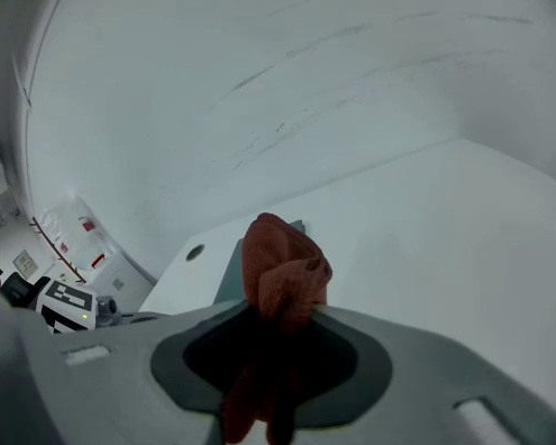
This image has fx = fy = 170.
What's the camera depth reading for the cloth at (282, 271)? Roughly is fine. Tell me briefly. 0.10 meters from the camera.
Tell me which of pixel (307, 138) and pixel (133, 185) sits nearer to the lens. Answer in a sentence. Pixel (307, 138) is closer to the camera.
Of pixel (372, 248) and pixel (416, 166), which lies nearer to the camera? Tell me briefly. Going with pixel (372, 248).
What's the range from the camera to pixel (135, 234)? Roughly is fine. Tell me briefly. Depth: 0.71 meters.
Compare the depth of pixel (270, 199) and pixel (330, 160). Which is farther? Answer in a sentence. I'd go with pixel (270, 199).
